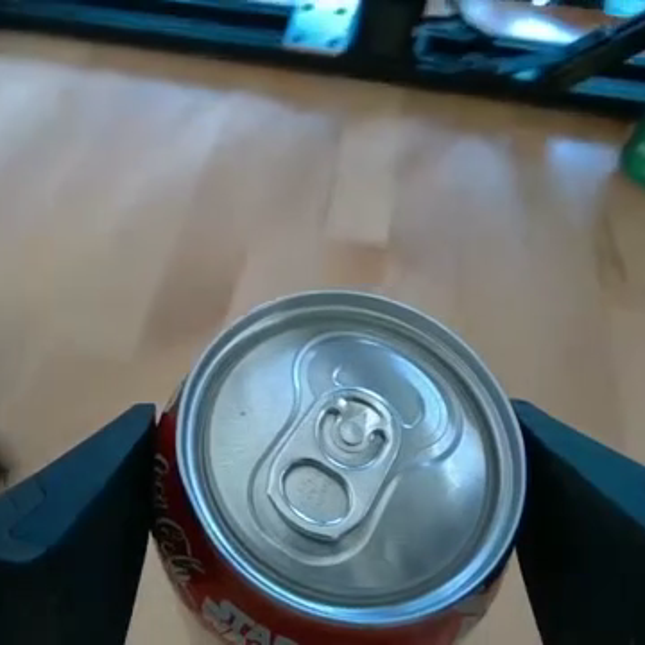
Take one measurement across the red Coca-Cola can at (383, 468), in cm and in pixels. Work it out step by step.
Actual span ≈ 5.5 cm
Edge pixels: (158, 468), (525, 468)
Span in pixels = 525 - 158 = 367 px
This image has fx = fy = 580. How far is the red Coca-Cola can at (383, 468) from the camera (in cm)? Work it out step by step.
Distance from the camera = focal length · actual span / span in pixels = 580 · 5.5 / 367 = 8.7 cm
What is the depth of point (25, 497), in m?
0.07
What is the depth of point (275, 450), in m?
0.09
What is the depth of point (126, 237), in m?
0.39
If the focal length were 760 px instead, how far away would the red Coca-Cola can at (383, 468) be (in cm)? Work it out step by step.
Distance from the camera = focal length · actual span / span in pixels = 760 · 5.5 / 367 = 11.4 cm
